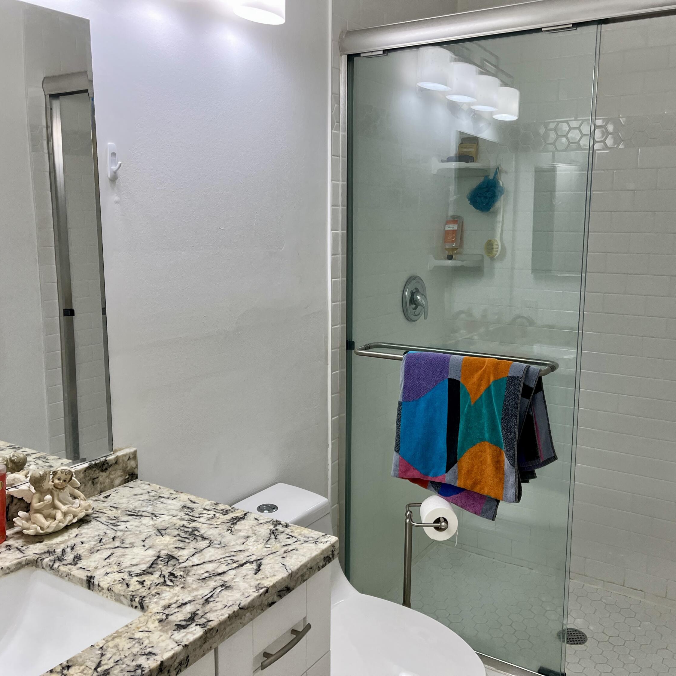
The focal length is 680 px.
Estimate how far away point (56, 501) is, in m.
1.267
